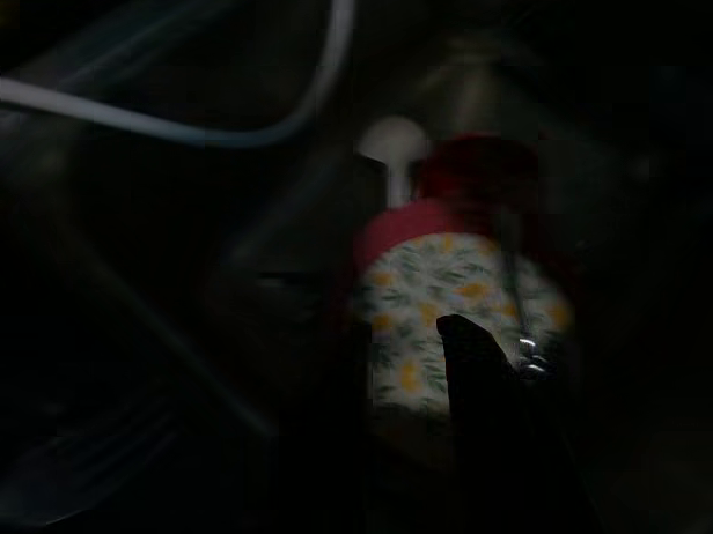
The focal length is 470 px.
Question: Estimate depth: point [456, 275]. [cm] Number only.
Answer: 37.2

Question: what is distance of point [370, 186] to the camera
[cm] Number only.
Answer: 43.0

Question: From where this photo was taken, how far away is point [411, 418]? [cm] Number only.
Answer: 31.5

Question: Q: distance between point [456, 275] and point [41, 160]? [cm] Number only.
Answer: 28.1

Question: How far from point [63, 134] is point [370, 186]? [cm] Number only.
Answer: 25.3

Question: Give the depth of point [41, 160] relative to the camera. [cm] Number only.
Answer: 22.7

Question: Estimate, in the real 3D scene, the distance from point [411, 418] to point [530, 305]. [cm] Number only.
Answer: 12.6

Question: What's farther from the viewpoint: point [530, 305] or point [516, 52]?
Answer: point [516, 52]

